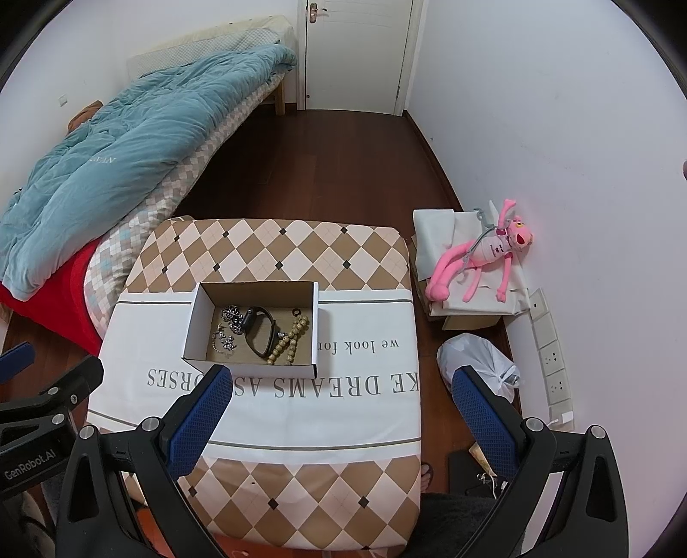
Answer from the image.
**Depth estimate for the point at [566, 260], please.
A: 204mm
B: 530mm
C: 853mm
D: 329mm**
B: 530mm

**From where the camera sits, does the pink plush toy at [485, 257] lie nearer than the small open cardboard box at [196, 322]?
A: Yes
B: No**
B: No

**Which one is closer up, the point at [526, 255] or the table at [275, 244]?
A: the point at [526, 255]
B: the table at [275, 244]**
B: the table at [275, 244]

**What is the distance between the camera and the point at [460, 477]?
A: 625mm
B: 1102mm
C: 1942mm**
A: 625mm

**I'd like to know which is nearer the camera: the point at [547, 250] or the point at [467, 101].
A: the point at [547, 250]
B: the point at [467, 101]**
A: the point at [547, 250]

